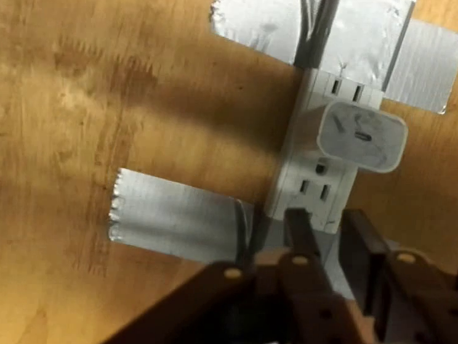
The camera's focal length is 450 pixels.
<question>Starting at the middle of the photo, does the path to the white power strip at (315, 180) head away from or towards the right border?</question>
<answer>towards</answer>
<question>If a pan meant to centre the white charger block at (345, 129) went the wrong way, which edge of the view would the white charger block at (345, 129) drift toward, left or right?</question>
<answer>right</answer>
